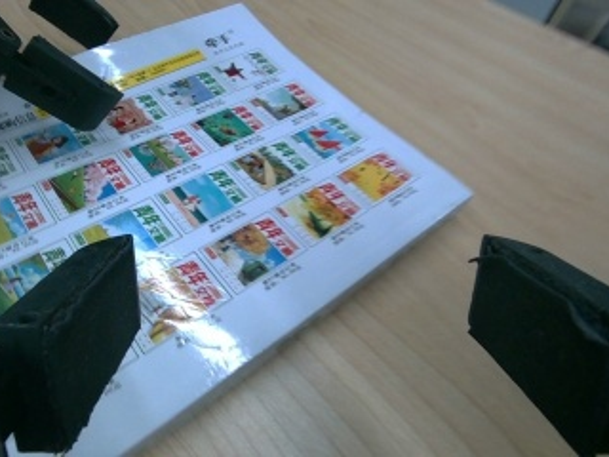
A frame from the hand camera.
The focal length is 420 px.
So how far away from us is the book at x=231, y=143 in this picture?
19.4 centimeters
camera to pixel x=547, y=351 distance pls
7.4 centimeters
What's the camera's distance to pixel x=18, y=59?
14.3 centimeters
How far from the camera would you say pixel x=491, y=326 is?
8.8 centimeters
Give an estimate of the distance between the book at x=231, y=143 and pixel x=101, y=42.
11.3 centimeters
If I drew a straight line from pixel x=18, y=59 to pixel x=547, y=351, how long would it be?
18.2 centimeters
depth check: pixel x=101, y=42 beyond pixel x=354, y=412?
Yes
